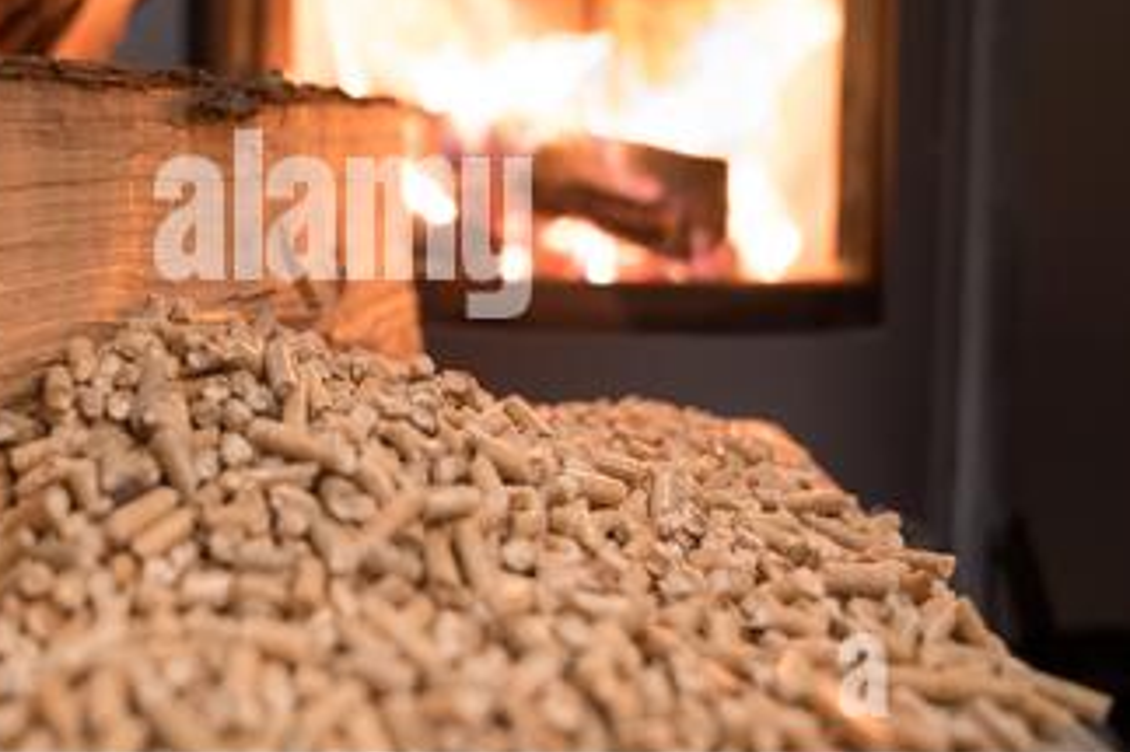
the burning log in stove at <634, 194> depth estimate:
5 feet
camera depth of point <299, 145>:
4 feet
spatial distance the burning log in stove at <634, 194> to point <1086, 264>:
1 foot
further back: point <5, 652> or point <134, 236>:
point <134, 236>
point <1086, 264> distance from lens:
5 feet
